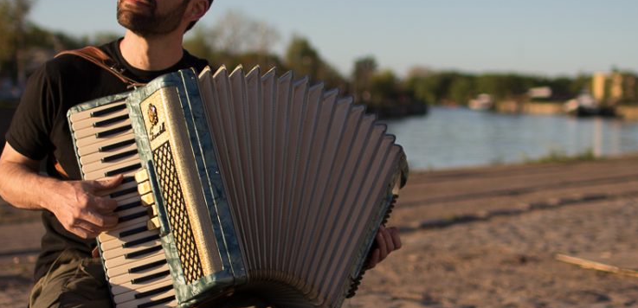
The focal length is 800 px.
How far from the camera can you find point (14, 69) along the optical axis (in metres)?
62.8

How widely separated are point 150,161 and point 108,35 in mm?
71367

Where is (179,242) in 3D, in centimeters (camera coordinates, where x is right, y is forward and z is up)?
(-41, 239, -26)

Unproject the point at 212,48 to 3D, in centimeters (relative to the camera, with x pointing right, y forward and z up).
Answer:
(-960, 7200, 956)

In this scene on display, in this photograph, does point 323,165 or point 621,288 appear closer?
point 323,165

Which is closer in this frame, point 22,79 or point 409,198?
point 409,198

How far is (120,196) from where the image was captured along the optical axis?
2.45m

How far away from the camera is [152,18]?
114 inches

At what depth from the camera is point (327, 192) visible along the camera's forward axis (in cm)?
277

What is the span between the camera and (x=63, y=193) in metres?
2.51

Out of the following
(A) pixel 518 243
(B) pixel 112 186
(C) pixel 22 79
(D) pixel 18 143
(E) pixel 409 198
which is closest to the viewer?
(B) pixel 112 186

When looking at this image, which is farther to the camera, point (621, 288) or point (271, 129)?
point (621, 288)

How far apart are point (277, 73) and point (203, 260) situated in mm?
727

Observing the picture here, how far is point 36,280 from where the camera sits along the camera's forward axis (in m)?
2.88

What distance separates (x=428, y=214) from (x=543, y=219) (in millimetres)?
1569

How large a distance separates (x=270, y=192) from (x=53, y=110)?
0.84m

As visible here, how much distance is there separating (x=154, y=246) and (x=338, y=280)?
0.70 metres

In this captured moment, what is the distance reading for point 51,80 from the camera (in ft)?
9.15

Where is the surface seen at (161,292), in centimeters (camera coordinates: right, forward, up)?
(-48, 246, -42)

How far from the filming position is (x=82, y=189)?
2420 mm

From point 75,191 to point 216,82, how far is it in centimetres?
55

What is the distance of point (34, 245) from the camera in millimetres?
8368

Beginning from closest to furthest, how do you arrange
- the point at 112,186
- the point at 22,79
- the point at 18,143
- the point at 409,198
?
the point at 112,186
the point at 18,143
the point at 409,198
the point at 22,79
